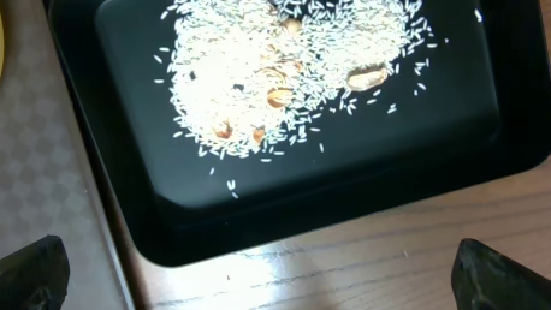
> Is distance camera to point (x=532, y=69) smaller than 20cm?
No
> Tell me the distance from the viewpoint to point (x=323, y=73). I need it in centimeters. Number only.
26.2
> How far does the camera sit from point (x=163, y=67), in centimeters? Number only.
25.7
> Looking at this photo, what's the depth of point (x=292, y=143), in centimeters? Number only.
27.4
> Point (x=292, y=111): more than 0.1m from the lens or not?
Yes
